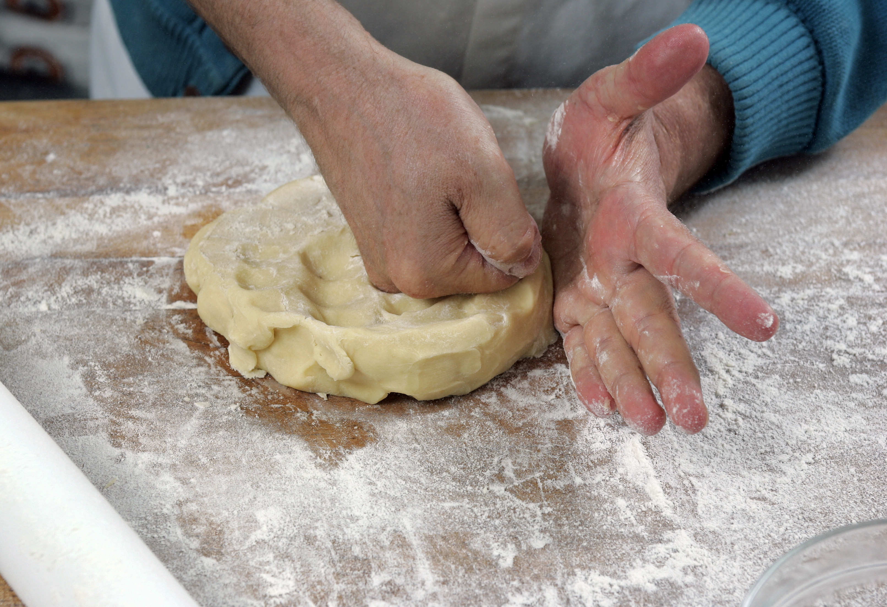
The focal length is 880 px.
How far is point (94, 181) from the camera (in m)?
0.564
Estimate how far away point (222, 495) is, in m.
0.386
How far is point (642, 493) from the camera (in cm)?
39.2
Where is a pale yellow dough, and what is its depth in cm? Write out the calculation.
Position in the image: (339, 309)
Endpoints: (185, 261), (538, 354)
Apparent size = sqrt((538 - 185)**2 + (354 - 261)**2) = 365 px
Physical size ~ 18.0 cm
Distance from the camera = focal length * physical size / apparent size = 880 * 18.0 / 365 = 43.4 cm
